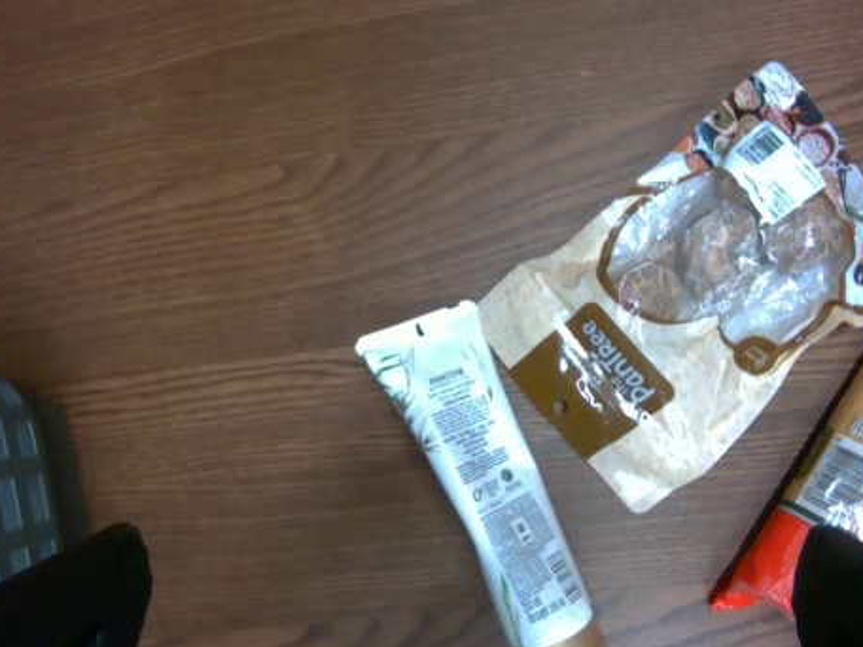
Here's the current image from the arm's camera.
Query: After releasing the packet seen at 651,328, which way in the camera image should the wrist move to get to the tube seen at 428,358, right or left?
(A) right
(B) left
Result: (B)
Query: If you rotated the image a half turn, which side of the tube seen at 428,358 would the packet seen at 651,328 be on, left or right?
(A) left
(B) right
Result: (A)
